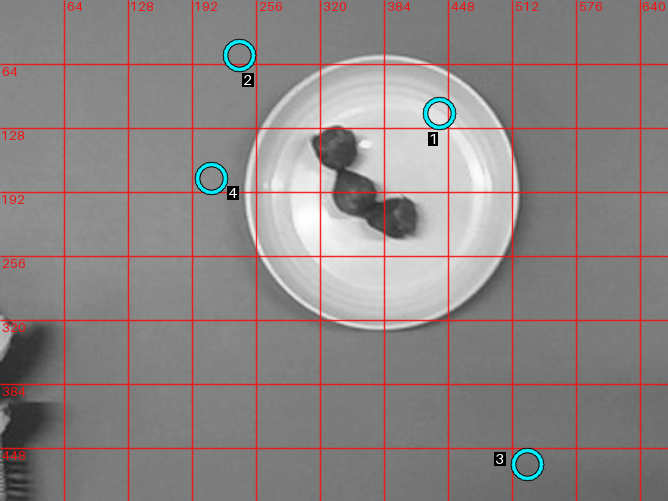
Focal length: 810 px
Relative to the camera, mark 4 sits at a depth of 634 mm.
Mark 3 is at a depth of 606 mm.
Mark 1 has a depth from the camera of 619 mm.
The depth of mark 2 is 637 mm.
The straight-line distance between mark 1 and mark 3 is 274 mm.
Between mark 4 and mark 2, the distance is 95 mm.
